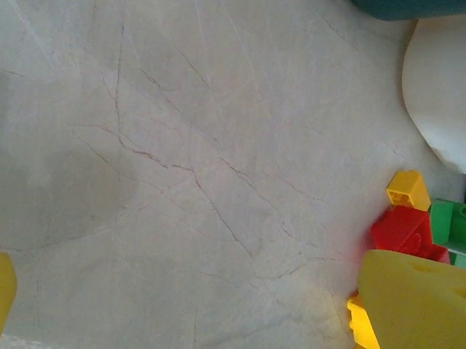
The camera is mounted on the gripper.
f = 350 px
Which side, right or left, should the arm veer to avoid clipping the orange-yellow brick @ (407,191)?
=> left
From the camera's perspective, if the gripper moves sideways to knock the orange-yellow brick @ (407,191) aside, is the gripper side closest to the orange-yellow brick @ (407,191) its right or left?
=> right
